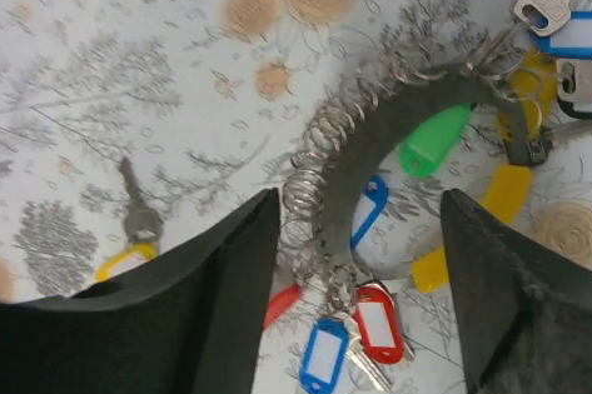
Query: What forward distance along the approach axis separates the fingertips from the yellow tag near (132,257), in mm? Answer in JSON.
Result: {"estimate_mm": 50}
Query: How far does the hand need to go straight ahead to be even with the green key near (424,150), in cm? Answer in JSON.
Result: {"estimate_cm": 7.5}
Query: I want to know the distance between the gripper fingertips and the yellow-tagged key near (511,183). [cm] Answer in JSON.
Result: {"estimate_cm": 11.0}
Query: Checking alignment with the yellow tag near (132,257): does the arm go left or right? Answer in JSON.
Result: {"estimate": "left"}
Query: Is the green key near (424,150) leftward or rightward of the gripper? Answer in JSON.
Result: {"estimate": "right"}
